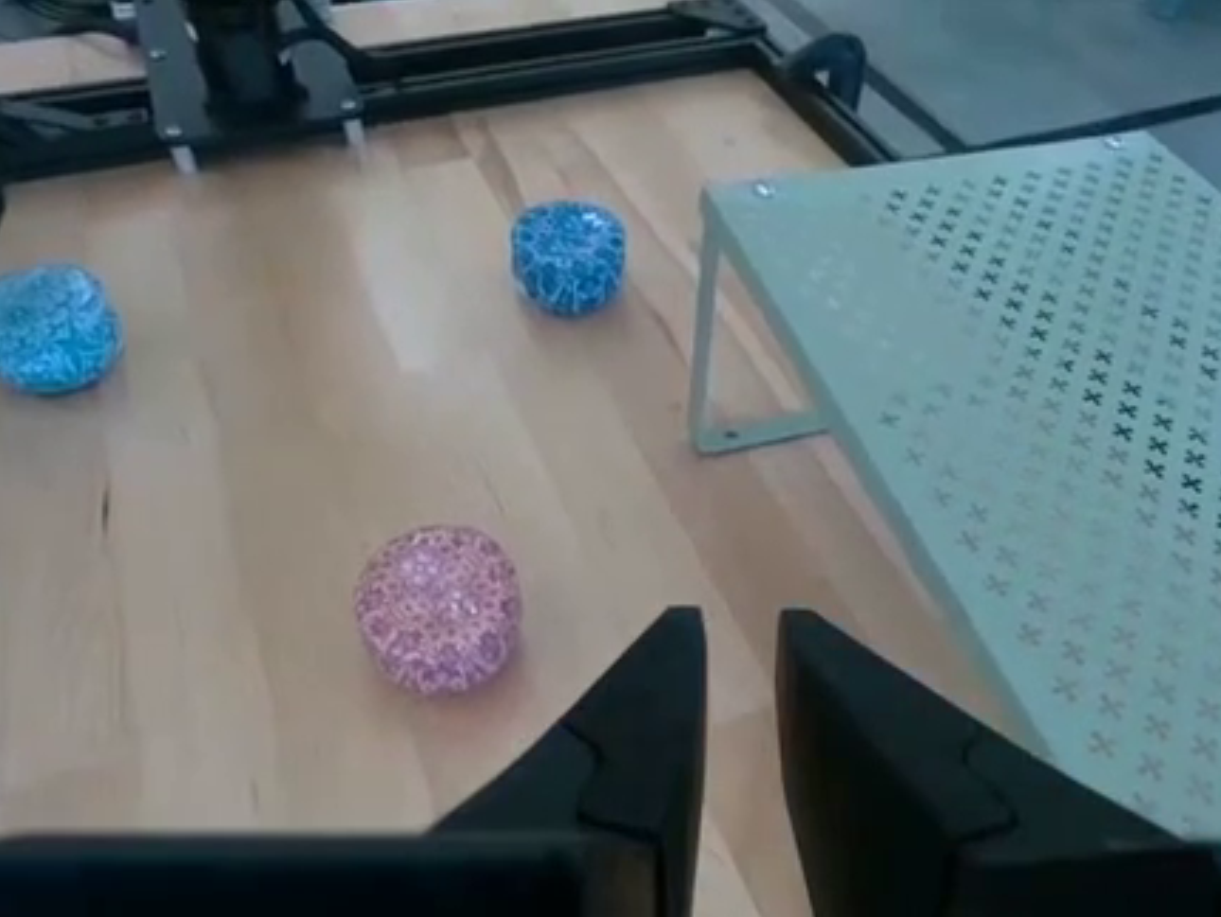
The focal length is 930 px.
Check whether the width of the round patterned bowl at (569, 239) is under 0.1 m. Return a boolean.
True
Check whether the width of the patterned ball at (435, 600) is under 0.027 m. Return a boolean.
False
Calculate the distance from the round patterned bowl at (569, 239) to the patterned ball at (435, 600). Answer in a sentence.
Taking depth into account, the round patterned bowl at (569, 239) and the patterned ball at (435, 600) are 0.233 m apart.
